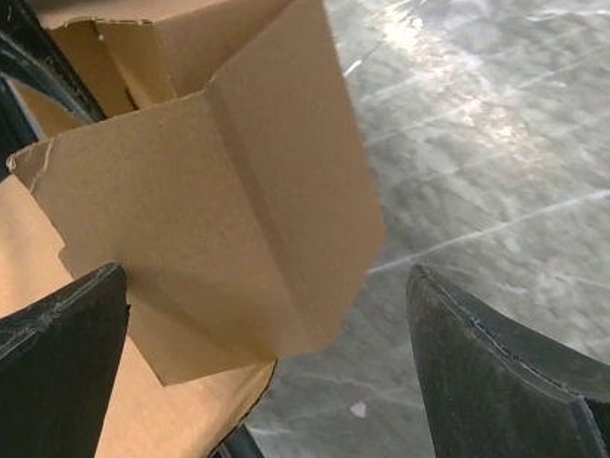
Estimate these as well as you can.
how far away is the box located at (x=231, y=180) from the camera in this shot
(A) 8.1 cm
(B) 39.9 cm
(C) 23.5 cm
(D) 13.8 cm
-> D
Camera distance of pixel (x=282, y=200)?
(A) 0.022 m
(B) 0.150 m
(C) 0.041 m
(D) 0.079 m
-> B
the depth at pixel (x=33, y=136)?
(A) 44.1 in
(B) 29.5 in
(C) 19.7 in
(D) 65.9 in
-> C
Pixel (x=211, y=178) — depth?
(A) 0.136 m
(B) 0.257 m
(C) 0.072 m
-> A
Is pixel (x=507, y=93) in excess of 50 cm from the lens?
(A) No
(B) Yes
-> A
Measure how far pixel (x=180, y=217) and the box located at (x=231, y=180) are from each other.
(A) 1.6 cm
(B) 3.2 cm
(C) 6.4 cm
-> A
